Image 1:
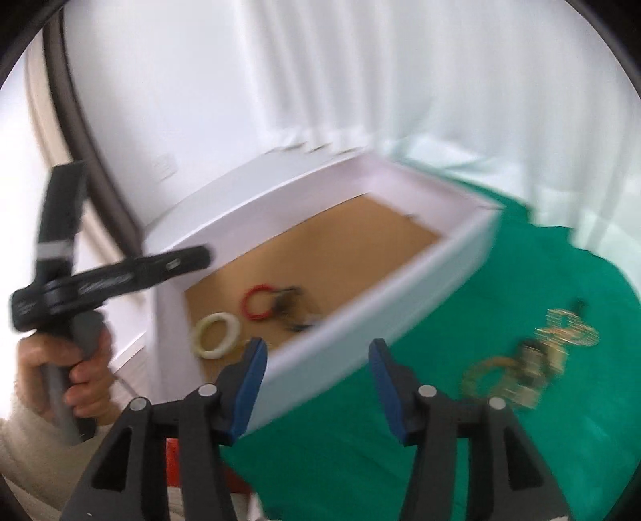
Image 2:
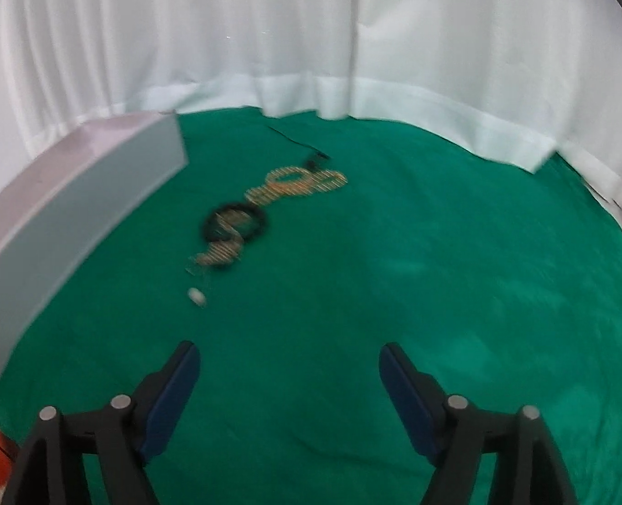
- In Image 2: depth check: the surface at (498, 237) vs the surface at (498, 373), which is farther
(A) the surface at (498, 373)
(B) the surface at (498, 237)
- B
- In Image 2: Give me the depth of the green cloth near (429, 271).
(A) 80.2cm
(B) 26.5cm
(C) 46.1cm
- B
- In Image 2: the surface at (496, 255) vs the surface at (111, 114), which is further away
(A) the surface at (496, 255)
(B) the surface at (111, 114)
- B
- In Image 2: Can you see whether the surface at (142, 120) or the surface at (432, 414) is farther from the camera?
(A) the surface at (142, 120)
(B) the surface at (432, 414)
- A
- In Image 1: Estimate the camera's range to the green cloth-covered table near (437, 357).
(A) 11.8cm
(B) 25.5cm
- B
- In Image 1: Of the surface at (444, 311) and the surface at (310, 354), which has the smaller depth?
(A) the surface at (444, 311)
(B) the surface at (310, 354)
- B
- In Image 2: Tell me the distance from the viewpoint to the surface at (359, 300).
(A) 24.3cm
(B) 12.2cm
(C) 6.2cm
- A
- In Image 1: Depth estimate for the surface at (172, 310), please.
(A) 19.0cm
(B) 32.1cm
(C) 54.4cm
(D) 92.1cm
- B
